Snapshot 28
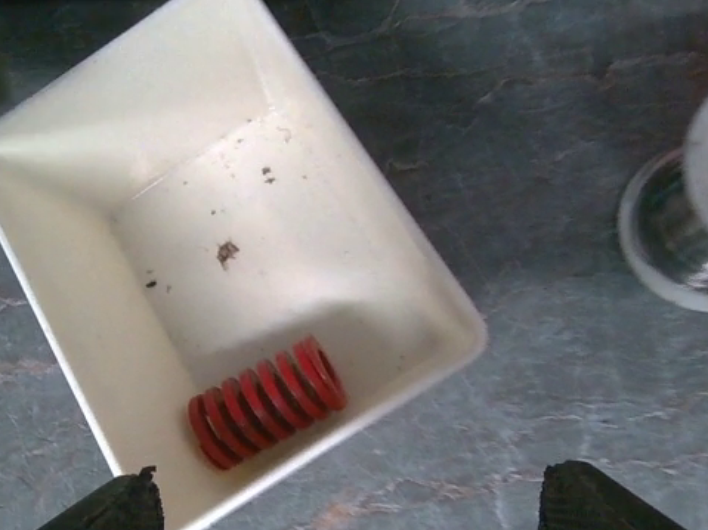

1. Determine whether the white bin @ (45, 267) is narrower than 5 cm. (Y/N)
N
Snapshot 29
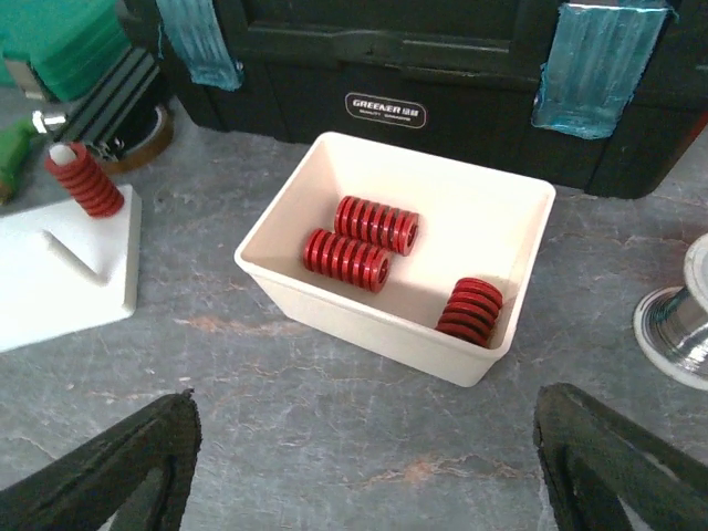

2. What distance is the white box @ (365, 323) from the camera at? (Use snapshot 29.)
approximately 21.8 cm
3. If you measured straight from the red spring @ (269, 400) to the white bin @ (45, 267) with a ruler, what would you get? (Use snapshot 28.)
approximately 8.6 cm
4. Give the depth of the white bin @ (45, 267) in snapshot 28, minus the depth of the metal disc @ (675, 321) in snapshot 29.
-4.5 cm
